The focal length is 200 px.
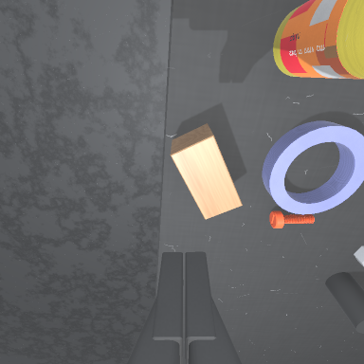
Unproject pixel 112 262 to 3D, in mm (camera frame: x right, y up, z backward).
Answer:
(-488, -562, -1442)

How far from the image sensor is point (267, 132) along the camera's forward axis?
22.4cm

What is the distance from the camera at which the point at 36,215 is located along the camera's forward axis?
1247mm

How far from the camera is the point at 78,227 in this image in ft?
4.246

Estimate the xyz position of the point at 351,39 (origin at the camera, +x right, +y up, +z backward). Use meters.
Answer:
(0.087, 0.073, -0.103)

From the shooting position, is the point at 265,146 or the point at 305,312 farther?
the point at 305,312

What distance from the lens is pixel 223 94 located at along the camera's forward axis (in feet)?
0.677

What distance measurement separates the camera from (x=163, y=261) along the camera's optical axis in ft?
0.260

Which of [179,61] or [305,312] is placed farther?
[305,312]

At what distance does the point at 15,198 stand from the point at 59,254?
468mm

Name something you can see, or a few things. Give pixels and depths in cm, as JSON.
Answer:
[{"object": "block", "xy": [205, 171], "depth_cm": 19.3}, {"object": "cylinder", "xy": [357, 304], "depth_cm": 29.4}, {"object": "bottle", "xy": [353, 39], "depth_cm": 10.1}, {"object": "bolt", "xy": [280, 219], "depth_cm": 25.7}]

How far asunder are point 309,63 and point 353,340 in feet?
1.982

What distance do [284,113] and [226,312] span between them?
1.199ft

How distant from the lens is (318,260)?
12.66 inches

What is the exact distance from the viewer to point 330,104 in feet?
0.691

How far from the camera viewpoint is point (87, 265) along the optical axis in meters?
1.453

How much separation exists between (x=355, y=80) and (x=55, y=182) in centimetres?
128.7

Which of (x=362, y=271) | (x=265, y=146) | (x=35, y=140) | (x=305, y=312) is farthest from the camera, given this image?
(x=35, y=140)
